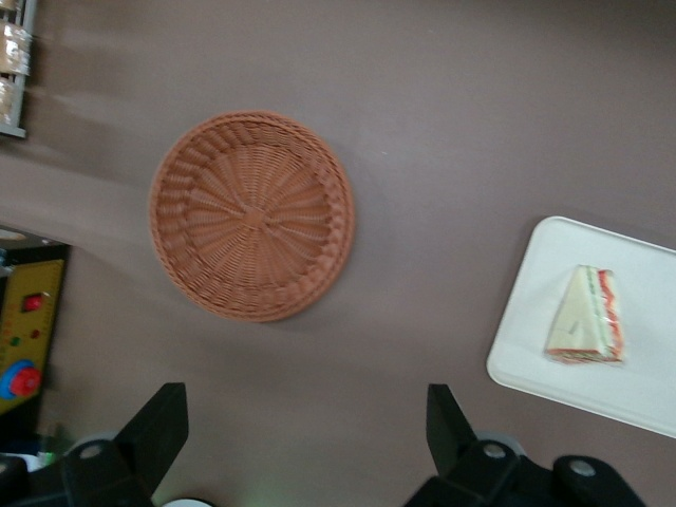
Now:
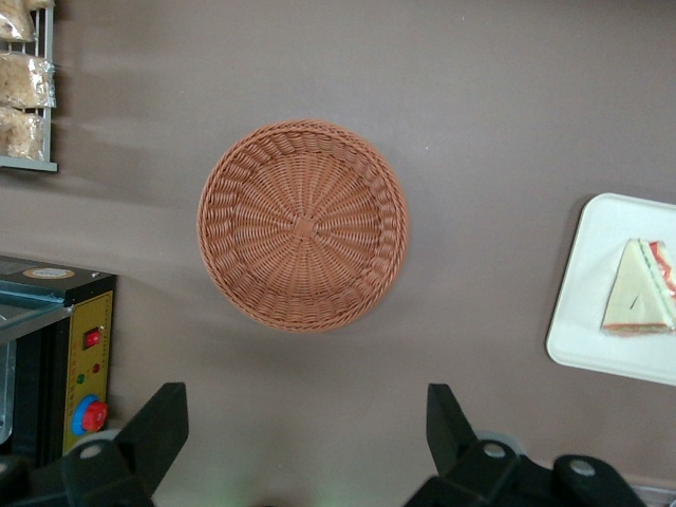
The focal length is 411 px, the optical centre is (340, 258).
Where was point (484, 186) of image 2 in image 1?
[437, 196]
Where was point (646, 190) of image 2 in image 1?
[598, 218]
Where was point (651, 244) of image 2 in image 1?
[599, 272]
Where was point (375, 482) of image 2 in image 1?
[303, 485]
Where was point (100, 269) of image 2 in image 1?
[55, 238]
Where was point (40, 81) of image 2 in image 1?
[15, 48]
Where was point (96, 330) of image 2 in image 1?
[39, 295]
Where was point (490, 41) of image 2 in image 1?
[455, 56]
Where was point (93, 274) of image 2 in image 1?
[44, 240]
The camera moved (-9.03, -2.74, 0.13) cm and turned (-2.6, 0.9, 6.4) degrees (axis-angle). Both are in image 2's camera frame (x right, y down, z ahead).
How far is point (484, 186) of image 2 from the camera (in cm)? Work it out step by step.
Same point in image 1: (437, 196)
Lens distortion: small
Without the rotation = (437, 196) rotated by (2.6, -0.9, -6.4) degrees = (422, 167)
Shift in x = 422 - 484 = -62 px
Pixels from centre = 422 - 340 = 82 px
Depth = (focal length * move right - pixels from centre * move ahead) / shift = (411 * (-9.03) - 82 * 0.13) / (-62) = (-3711.33 - 10.66) / (-62) = -3721.99 / (-62) = 60.0 cm
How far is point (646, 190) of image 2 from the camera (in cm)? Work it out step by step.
Same point in image 1: (598, 218)
Lens distortion: small
Without the rotation = (598, 218) rotated by (2.6, -0.9, -6.4) degrees = (584, 171)
Shift in x = 584 - 646 = -62 px
Pixels from centre = 584 - 340 = 244 px
Depth = (focal length * move right - pixels from centre * move ahead) / shift = (411 * (-9.03) - 244 * 0.13) / (-62) = (-3711.33 - 31.72) / (-62) = -3743.05 / (-62) = 60.4 cm
